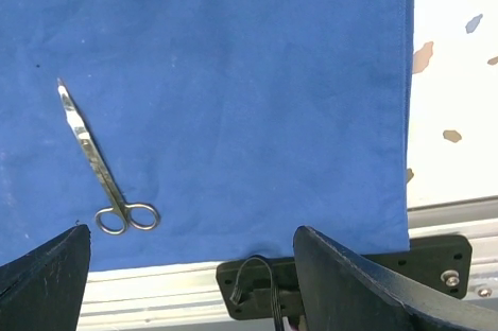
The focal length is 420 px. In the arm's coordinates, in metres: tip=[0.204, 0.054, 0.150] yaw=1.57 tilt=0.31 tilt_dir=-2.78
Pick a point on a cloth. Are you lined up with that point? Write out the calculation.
Cloth: pixel (233, 58)
Spot straight below the gripper: (218, 92)
Gap right in the picture: about 0.008 m
Gap up in the picture: about 0.022 m
Picture right, in the arm's axes = (cos(yaw), sin(yaw)) = (cos(1.57), sin(1.57)) = (0.001, 1.000)
Picture up, in the arm's axes = (-sin(yaw), cos(yaw)) = (-1.000, 0.001)
Move = gap right * picture right + gap up * picture up = 0.008 * (0.001, 1.000) + 0.022 * (-1.000, 0.001) = (-0.022, 0.008) m
New position = tip + move = (0.204, 0.054) + (-0.022, 0.008) = (0.182, 0.062) m
Length of the move = sqrt((-0.022)^2 + 0.008^2) = 0.023 m
Lined up (within 0.02 m)? 0.023 >= 0.02, so no
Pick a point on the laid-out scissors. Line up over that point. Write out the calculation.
Laid-out scissors: pixel (119, 209)
Spot straight below the gripper: (218, 92)
Gap right in the picture: about -0.075 m
Gap up in the picture: about -0.100 m
Picture right, in the arm's axes = (cos(yaw), sin(yaw)) = (cos(1.57), sin(1.57)) = (0.001, 1.000)
Picture up, in the arm's axes = (-sin(yaw), cos(yaw)) = (-1.000, 0.001)
Move = gap right * picture right + gap up * picture up = -0.075 * (0.001, 1.000) + (-0.100) * (-1.000, 0.001) = (0.100, -0.075) m
New position = tip + move = (0.204, 0.054) + (0.100, -0.075) = (0.304, -0.021) m
Length of the move = sqrt(0.100^2 + (-0.075)^2) = 0.125 m
Lined up before the move (within 0.02 m)? 0.125 >= 0.02, so no
